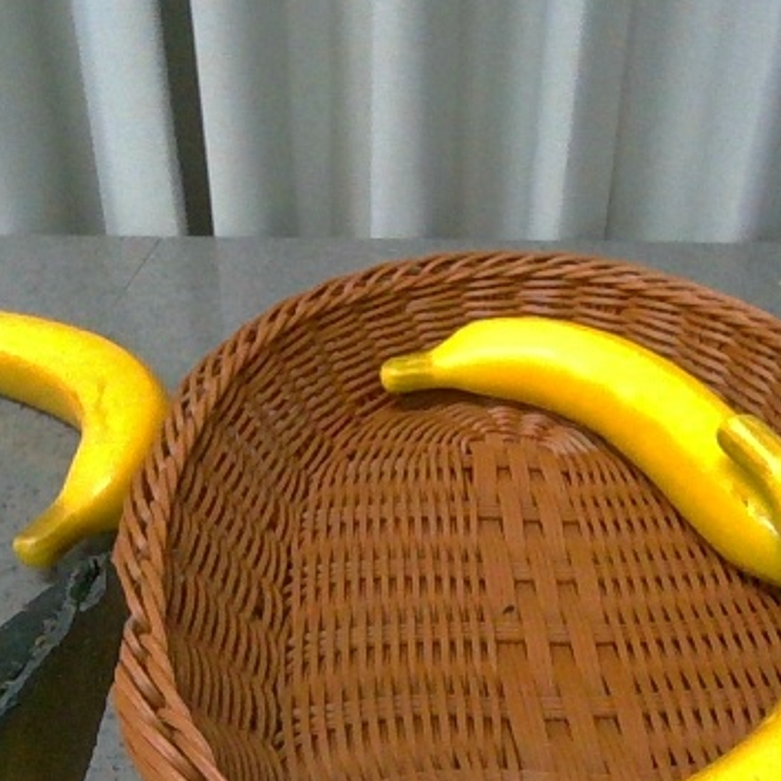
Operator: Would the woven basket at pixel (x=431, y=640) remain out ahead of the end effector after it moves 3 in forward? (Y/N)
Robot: Y
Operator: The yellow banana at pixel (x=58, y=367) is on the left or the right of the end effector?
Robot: Left
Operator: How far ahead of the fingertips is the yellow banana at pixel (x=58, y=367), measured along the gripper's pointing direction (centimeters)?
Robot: About 25.9 cm
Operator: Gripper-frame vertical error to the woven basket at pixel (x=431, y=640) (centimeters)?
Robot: 14.4 cm down
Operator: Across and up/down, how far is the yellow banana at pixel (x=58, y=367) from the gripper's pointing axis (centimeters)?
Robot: 15.0 cm to the left, then 11.9 cm down
